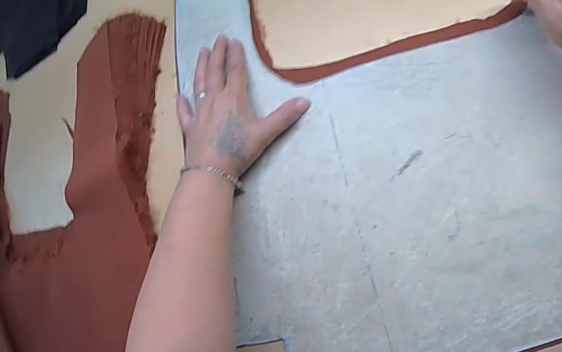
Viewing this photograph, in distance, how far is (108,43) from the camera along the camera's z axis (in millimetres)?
471

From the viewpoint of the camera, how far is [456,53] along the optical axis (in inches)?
13.42

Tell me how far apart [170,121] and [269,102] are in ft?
0.39

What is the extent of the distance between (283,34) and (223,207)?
6.96 inches

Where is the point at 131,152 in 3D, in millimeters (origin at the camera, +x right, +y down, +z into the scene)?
(-160, -24, 430)

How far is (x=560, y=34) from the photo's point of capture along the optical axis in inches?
9.29

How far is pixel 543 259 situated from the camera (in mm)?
290

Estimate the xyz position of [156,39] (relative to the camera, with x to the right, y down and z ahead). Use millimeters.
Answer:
(-152, -151, 464)

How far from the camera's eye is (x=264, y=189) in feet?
1.29

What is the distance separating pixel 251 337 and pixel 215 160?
0.16 m

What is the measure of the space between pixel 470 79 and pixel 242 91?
206 millimetres

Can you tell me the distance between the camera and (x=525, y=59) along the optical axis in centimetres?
31.7

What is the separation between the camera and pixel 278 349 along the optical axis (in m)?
0.37

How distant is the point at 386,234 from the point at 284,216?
93 mm

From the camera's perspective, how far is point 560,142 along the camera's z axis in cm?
29.7

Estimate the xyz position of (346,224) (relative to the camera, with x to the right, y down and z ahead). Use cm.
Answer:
(5.5, 4.1, 35.8)

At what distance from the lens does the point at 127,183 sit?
416 mm
